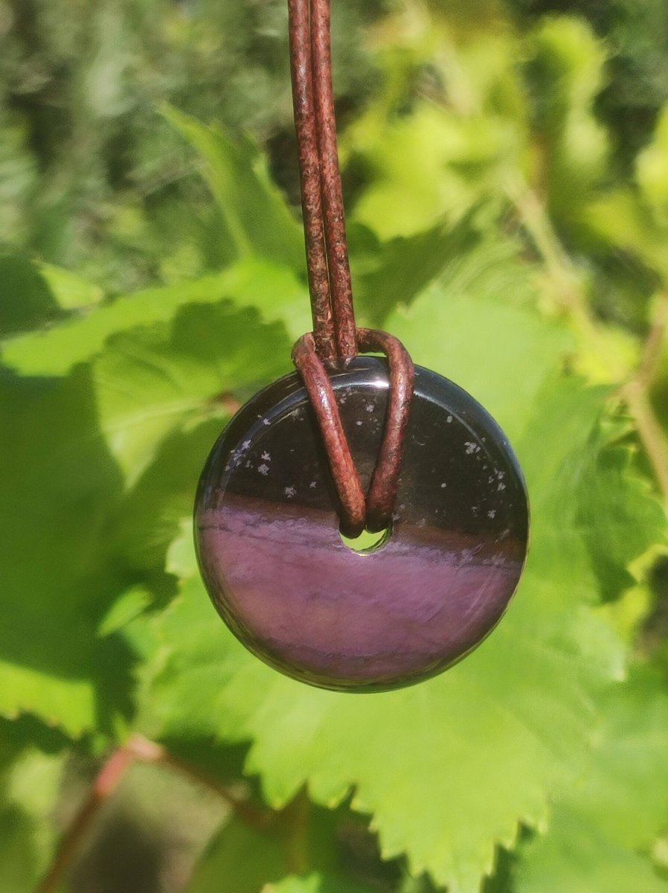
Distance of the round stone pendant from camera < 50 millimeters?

no

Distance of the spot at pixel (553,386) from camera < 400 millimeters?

yes

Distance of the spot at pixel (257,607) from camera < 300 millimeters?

yes

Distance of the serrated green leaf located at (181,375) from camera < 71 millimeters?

no

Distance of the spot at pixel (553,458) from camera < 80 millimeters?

no

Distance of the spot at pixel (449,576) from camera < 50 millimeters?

no

